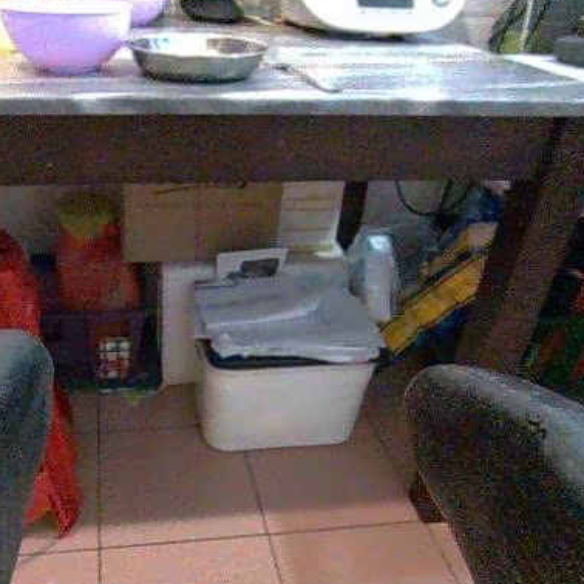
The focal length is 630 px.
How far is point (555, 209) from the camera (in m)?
0.752
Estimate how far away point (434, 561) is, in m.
1.019
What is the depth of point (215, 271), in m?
1.220
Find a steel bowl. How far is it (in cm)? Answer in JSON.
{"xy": [172, 56], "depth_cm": 63.4}
